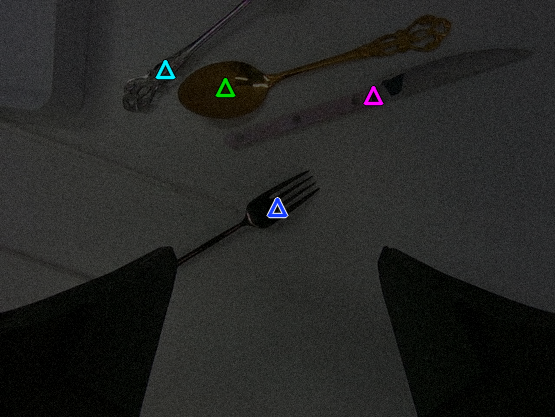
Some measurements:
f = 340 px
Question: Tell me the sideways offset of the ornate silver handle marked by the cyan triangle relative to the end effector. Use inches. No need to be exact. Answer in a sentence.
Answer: Taken left-right from the claw, the ornate silver handle marked by the cyan triangle is located 3 inches to the left.

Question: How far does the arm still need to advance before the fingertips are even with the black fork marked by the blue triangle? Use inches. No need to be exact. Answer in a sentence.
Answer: For the fingertips to be even with the black fork marked by the blue triangle, the arm must advance 3 inches.

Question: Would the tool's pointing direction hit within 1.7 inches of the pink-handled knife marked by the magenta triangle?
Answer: no

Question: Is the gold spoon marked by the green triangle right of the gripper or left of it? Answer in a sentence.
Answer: To grasp the gold spoon marked by the green triangle, the jaws have to slide left.

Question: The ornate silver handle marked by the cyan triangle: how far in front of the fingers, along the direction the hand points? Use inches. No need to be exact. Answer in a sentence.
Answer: In the pointing direction, the distance still to close between the jaws and the ornate silver handle marked by the cyan triangle is 7 inches.

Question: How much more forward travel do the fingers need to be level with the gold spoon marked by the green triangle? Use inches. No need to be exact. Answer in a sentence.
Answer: Only counting the approach direction, the gold spoon marked by the green triangle is forward of the fingertip plane by 6 inches.

